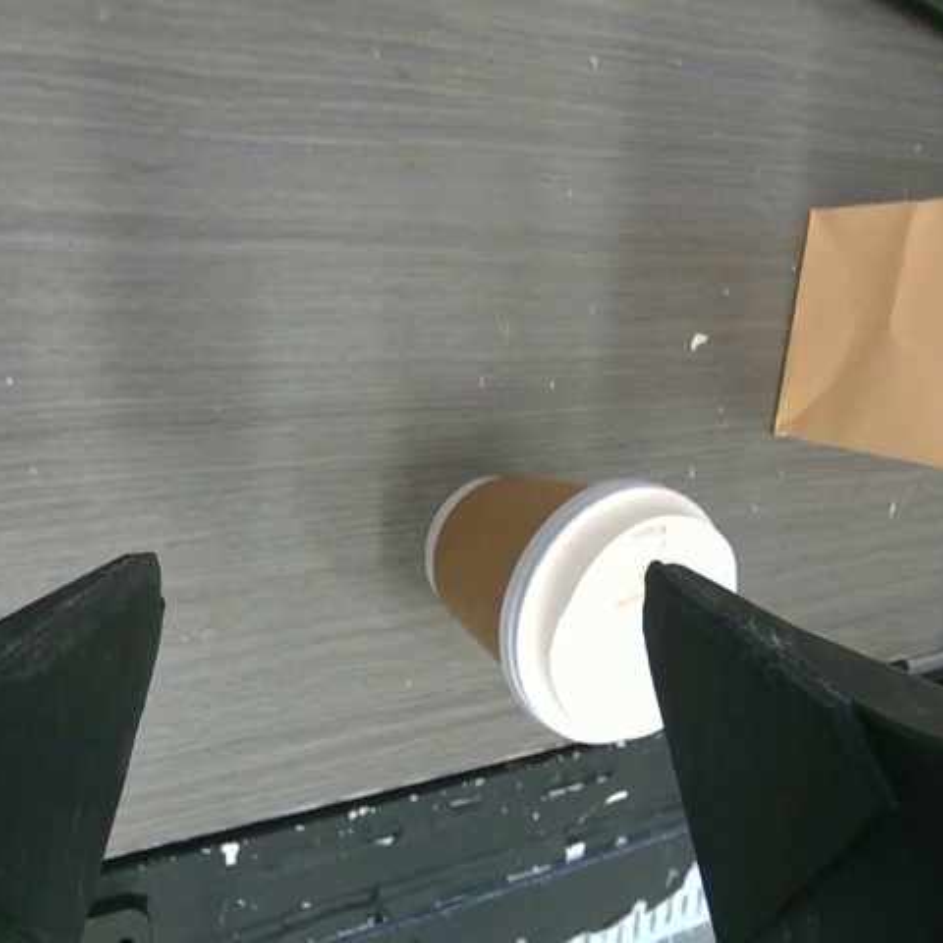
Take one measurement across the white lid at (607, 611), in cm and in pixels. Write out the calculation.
Actual size ≈ 8.5 cm
Edges: (547, 724), (671, 492)
Apparent size = √((671 - 547)² + (724 - 492)²) = 263 px
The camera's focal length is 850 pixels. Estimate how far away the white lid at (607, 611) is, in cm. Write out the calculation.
Depth = focal length × actual size / apparent size = 850 × 8.5 / 263 = 27.5 cm
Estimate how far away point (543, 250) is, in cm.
34.8
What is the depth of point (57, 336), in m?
0.275
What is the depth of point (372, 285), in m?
0.319
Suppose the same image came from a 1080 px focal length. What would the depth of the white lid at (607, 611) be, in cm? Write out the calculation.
Depth = focal length × actual size / apparent size = 1080 × 8.5 / 263 = 34.9 cm
